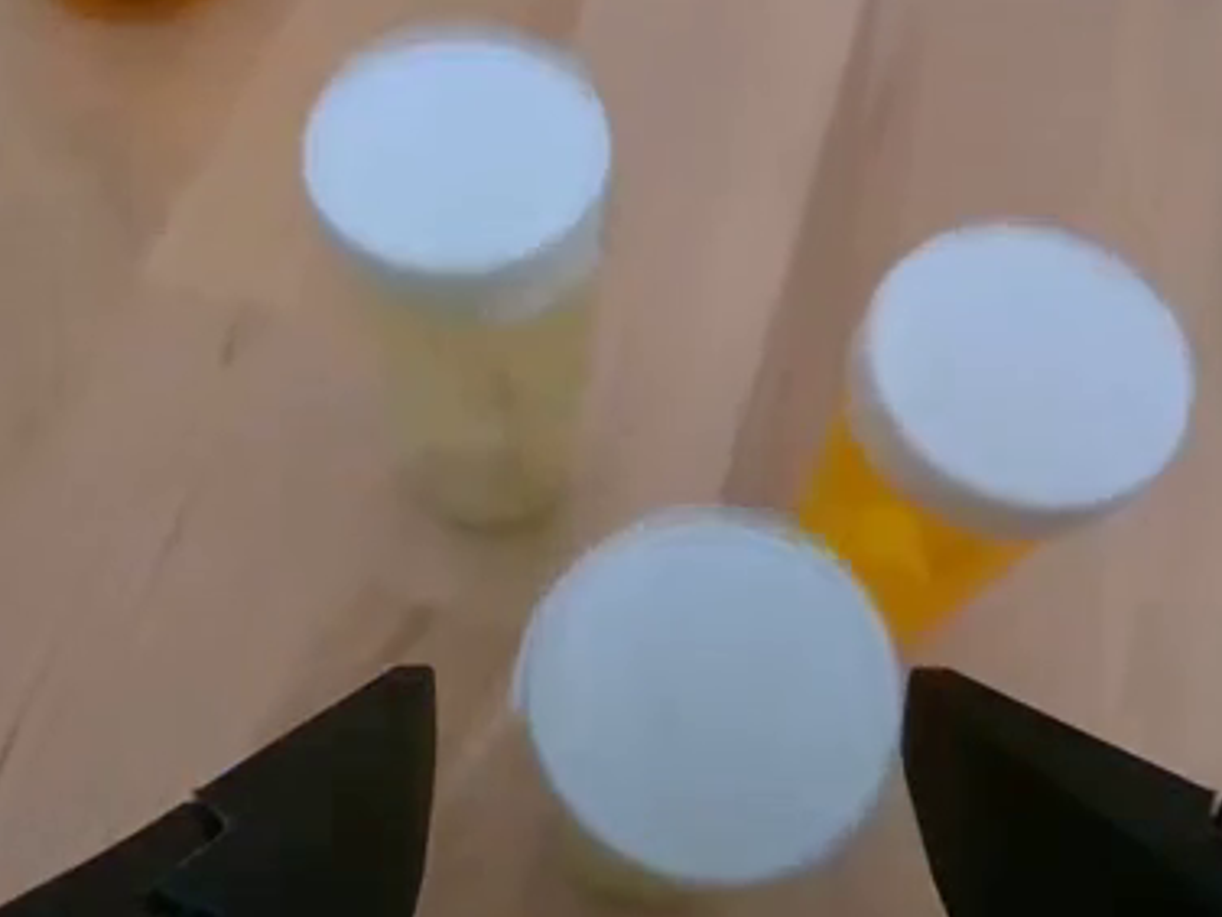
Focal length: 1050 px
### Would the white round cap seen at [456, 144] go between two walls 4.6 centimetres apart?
Yes.

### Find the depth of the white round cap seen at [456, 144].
89 millimetres, roughly.

